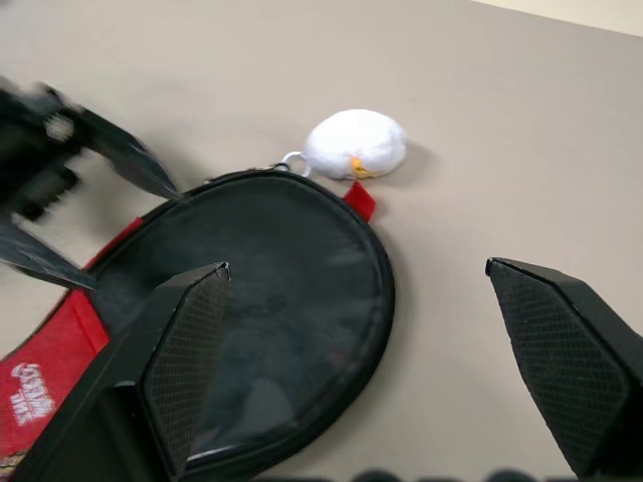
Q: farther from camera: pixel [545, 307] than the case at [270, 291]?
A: No.
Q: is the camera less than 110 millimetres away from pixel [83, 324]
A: No.
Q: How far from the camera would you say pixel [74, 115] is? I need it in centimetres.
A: Roughly 20.4 centimetres from the viewpoint.
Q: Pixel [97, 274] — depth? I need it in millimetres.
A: It's roughly 242 millimetres from the lens.
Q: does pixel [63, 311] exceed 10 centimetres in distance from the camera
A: Yes.
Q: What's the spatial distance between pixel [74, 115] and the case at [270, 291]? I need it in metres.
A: approx 0.138 metres
